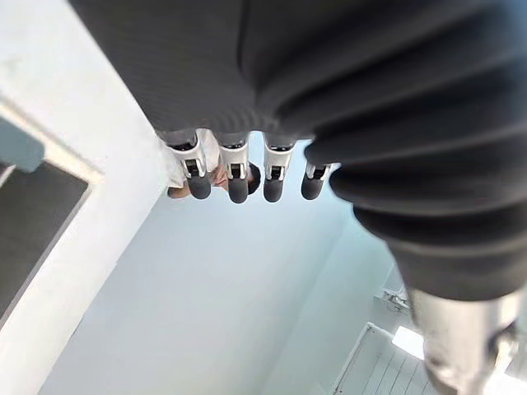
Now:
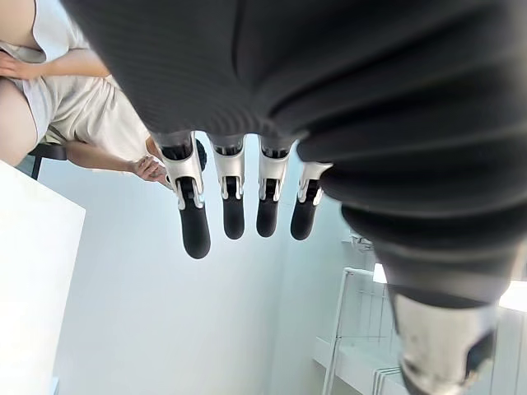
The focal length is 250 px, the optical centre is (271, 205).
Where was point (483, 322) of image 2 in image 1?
on the gripper
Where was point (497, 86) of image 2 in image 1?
on the gripper
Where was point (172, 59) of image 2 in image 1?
on the gripper
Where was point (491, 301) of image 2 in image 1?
on the gripper
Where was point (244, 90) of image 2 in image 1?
on the gripper
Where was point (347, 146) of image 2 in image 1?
on the gripper
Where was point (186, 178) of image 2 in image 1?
moved
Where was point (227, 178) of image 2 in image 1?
moved
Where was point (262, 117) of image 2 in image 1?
on the gripper
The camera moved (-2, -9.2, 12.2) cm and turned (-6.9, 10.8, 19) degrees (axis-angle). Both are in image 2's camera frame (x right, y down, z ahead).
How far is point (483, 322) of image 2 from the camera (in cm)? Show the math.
In image 1: it moves with the camera, so can't triangulate
Estimated depth ≈ 7.4 cm
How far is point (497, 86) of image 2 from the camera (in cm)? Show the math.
In image 1: it moves with the camera, so can't triangulate
Estimated depth ≈ 5.2 cm
